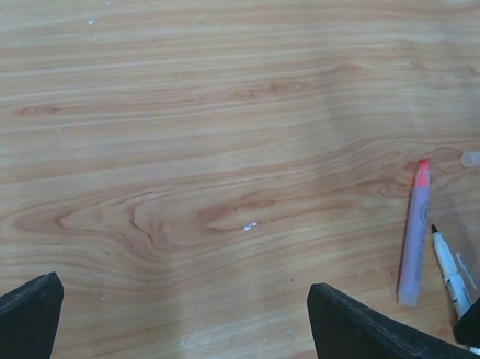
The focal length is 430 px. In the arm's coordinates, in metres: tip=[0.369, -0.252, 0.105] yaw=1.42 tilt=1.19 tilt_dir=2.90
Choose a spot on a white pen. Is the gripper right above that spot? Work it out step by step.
White pen: at (455, 284)
Going straight down, the gripper lands at: (148, 318)
Gap right in the image ≈ 0.198 m
Gap up in the image ≈ 0.031 m
Image right, in the arm's axes = (cos(yaw), sin(yaw)) = (cos(1.42), sin(1.42)) = (0.150, 0.989)
Image up, in the arm's axes = (-sin(yaw), cos(yaw)) = (-0.989, 0.150)
Move = gap right × image right + gap up × image up = 0.198 × (0.150, 0.989) + 0.031 × (-0.989, 0.150) = (-0.001, 0.200) m
New position = tip + move = (0.369, -0.252) + (-0.001, 0.200) = (0.368, -0.052) m
Distance to move = √((-0.001)² + 0.200²) = 0.200 m
Lined up (within 0.02 m)? 0.200 ≥ 0.02, so no
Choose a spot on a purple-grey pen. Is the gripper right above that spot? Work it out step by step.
Purple-grey pen: at (415, 234)
Going straight down, the gripper lands at: (148, 318)
Gap right in the image ≈ 0.169 m
Gap up in the image ≈ 0.060 m
Image right, in the arm's axes = (cos(yaw), sin(yaw)) = (cos(1.42), sin(1.42)) = (0.150, 0.989)
Image up, in the arm's axes = (-sin(yaw), cos(yaw)) = (-0.989, 0.150)
Move = gap right × image right + gap up × image up = 0.169 × (0.150, 0.989) + 0.060 × (-0.989, 0.150) = (-0.034, 0.176) m
New position = tip + move = (0.369, -0.252) + (-0.034, 0.176) = (0.335, -0.076) m
Distance to move = √((-0.034)² + 0.176²) = 0.179 m
Lined up (within 0.02 m)? 0.179 ≥ 0.02, so no
